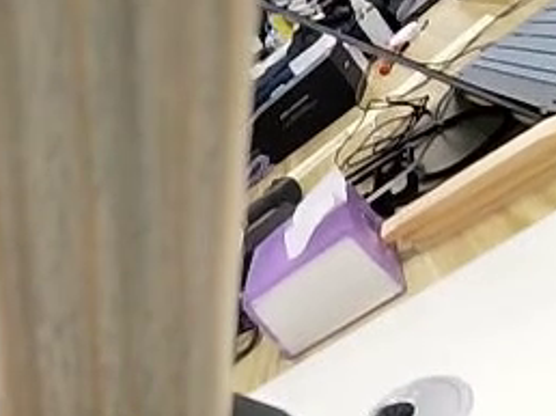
Please report the distance between the lens and the surface at (14, 317). Measure in inches. Answer in a sentence.
Seen from the camera, the surface at (14, 317) lies at a depth of 2.3 in.
Which is farther away in this picture, the surface at (14, 216) or the surface at (475, 287)? Answer in a sentence.
Between the surface at (14, 216) and the surface at (475, 287), the object deeper in the scene is the surface at (475, 287).
how far between the surface at (65, 164) and the surface at (473, 268)
Measure in inches. Answer in a sentence.
Going straight from the surface at (65, 164) to the surface at (473, 268) covers 15.7 in.
Please report the distance between the lens and the surface at (408, 315). Measure in inches. Answer in a sentence.
The camera is separated from the surface at (408, 315) by 16.8 in.
